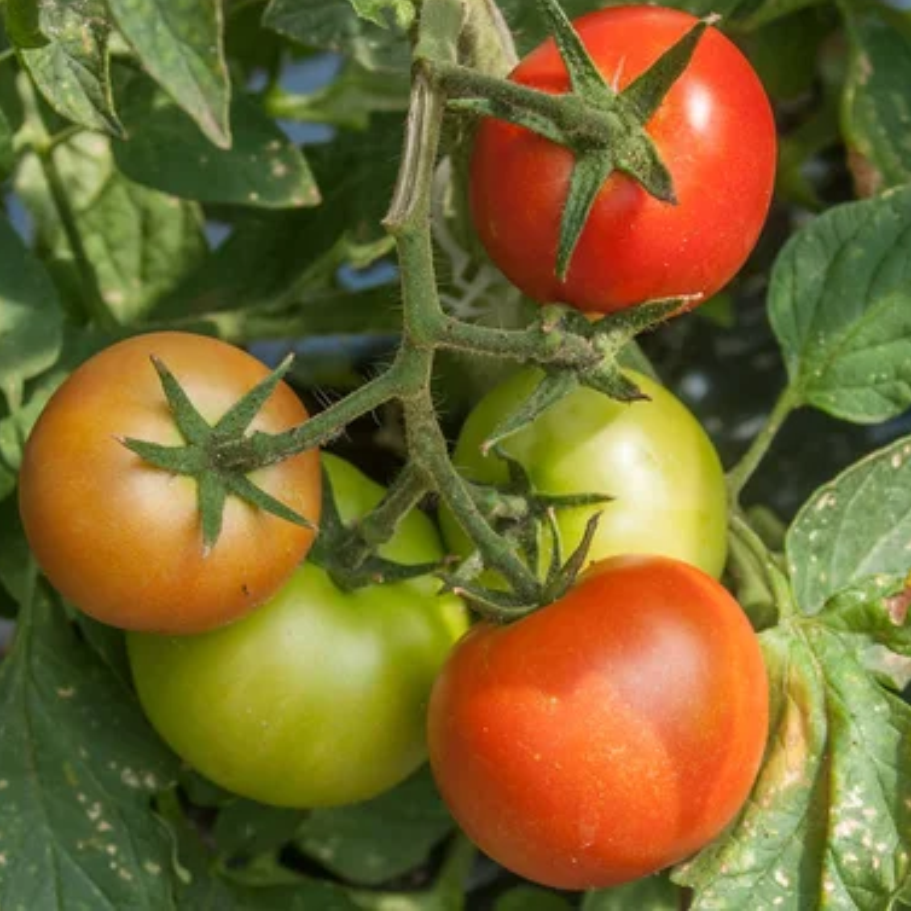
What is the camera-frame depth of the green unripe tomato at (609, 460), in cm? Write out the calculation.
Opposite edges: (453, 462), (721, 463)
True size parallel to the image plane ~ 5.3 cm
Apparent size = sqrt((721 - 453)**2 + (463 - 462)**2) = 268 px
Focal length ~ 3330 px
Depth = focal length * true size / apparent size = 3330 * 5.3 / 268 = 65.9 cm
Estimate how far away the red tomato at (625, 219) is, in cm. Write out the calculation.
Opposite edges: (468, 163), (777, 163)
True size parallel to the image plane ~ 5.6 cm
Apparent size = 777 - 468 = 309 px
Depth = focal length * true size / apparent size = 3330 * 5.6 / 309 = 60.3 cm
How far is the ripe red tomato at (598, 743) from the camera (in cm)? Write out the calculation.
Opposite edges: (427, 718), (770, 718)
True size parallel to the image plane ~ 6.2 cm
Apparent size = 770 - 427 = 343 px
Depth = focal length * true size / apparent size = 3330 * 6.2 / 343 = 60.2 cm
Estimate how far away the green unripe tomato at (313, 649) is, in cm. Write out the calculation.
Opposite edges: (143, 709), (383, 491)
True size parallel to the image plane ~ 6.3 cm
Apparent size = sqrt((383 - 143)**2 + (709 - 491)**2) = 324 px
Depth = focal length * true size / apparent size = 3330 * 6.3 / 324 = 64.8 cm
